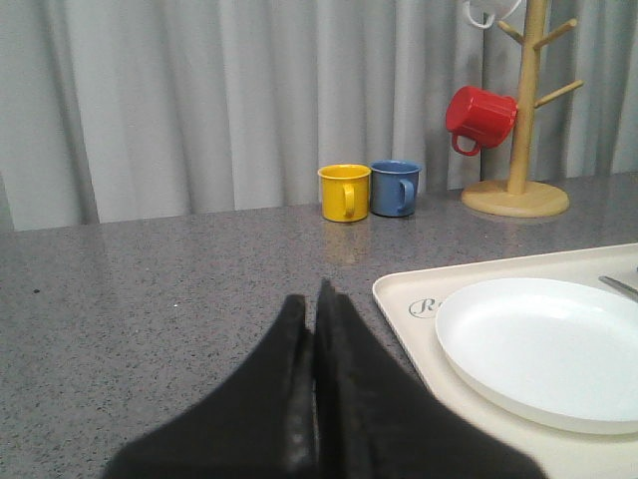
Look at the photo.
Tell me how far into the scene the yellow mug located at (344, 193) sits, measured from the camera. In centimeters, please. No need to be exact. Depth: 67 cm.
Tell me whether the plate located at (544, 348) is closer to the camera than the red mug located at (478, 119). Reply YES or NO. YES.
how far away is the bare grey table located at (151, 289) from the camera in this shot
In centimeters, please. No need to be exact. Depth: 53 cm.
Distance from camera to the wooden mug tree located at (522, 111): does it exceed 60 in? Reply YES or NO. NO.
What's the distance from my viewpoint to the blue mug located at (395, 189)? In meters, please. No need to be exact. Maybe 0.68 m.
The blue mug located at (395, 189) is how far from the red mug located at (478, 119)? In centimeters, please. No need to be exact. They're about 14 cm apart.
